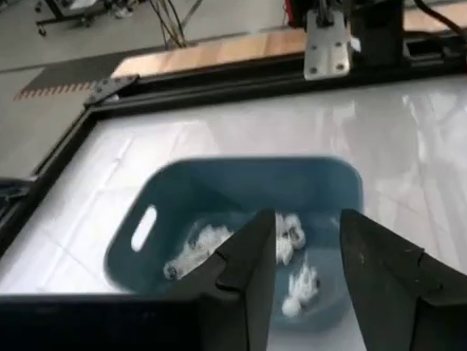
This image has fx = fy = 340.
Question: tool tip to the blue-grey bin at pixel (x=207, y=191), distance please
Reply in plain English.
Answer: The separation between the fingertips and the blue-grey bin at pixel (x=207, y=191) measures 16.7 centimeters.

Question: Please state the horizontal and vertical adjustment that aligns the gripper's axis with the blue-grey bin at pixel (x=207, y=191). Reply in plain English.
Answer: In gripper coordinates, pointing the fingers straight at the blue-grey bin at pixel (x=207, y=191) calls for a shift of 6.5 centimeters to the left and 5.5 centimeters down.

